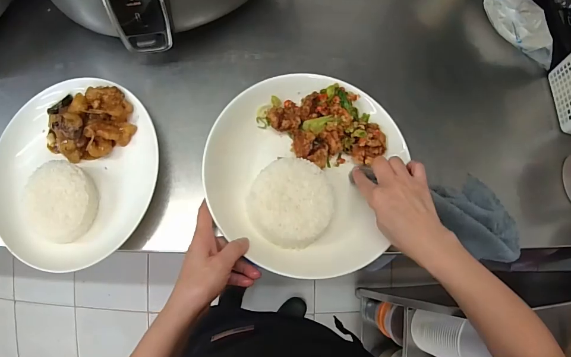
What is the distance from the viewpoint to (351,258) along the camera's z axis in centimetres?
41.2

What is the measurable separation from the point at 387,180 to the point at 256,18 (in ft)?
1.142

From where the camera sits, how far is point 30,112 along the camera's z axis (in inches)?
16.09

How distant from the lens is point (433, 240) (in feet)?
1.172

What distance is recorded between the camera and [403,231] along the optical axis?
36.7cm

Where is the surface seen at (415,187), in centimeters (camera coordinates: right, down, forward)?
(14.7, 0.8, 39.7)

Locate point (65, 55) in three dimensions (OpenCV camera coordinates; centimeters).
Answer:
(-34.6, -20.4, 48.0)

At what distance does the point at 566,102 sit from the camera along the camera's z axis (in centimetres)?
53.7

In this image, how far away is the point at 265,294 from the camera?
1.181 m

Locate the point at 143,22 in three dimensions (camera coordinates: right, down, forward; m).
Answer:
(-0.170, -0.192, 0.391)

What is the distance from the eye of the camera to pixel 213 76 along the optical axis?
512 mm

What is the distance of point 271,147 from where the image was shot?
1.544 ft

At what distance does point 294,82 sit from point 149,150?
0.206 m

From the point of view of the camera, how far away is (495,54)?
62.5 centimetres

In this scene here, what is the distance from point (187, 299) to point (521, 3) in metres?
0.767

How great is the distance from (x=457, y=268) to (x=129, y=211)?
0.369 m
